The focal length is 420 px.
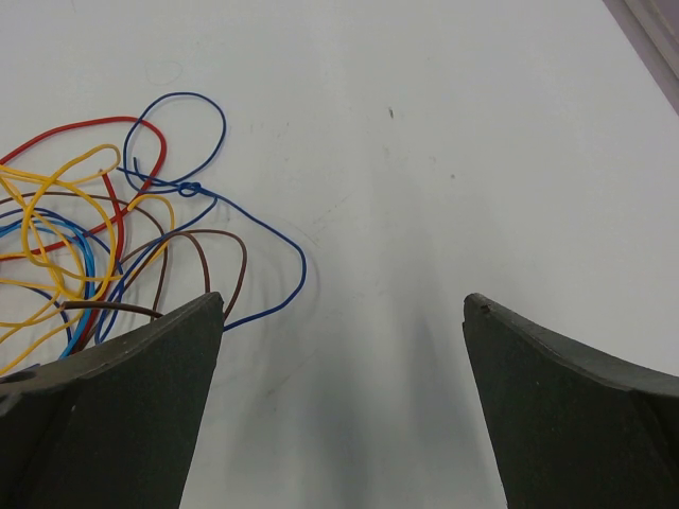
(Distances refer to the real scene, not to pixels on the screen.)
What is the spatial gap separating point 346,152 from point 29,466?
0.743 feet

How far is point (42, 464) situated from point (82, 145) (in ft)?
0.897

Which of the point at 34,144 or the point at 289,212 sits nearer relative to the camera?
the point at 289,212

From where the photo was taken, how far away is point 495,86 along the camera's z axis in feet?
0.913

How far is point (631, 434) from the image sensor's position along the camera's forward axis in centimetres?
6.2

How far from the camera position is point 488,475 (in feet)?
0.574

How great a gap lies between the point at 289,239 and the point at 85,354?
0.149 meters

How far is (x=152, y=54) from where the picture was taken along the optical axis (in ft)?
1.037

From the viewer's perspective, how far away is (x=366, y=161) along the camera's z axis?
0.255 meters

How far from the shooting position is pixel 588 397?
7.3 centimetres

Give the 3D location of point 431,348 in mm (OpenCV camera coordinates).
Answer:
(42, 44, 201)

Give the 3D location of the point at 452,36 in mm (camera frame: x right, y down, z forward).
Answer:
(80, -164, 305)

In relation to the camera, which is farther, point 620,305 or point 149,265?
point 149,265

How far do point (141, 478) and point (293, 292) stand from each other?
0.435ft

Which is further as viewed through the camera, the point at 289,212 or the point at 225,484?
the point at 289,212

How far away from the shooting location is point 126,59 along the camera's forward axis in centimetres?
31.5

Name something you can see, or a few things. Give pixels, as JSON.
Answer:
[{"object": "cables", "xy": [96, 233]}]

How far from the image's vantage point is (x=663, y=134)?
0.824ft
